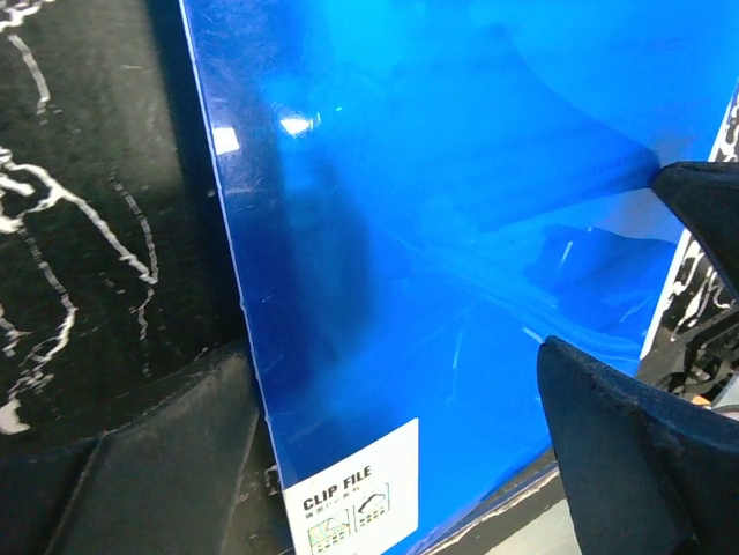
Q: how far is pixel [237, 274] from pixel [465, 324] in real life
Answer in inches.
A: 3.7
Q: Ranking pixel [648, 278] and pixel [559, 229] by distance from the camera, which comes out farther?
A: pixel [648, 278]
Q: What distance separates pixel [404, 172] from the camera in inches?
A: 5.7
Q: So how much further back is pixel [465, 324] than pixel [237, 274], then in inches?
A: 2.3
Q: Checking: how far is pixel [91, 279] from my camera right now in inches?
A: 4.7
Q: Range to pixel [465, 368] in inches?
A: 8.1
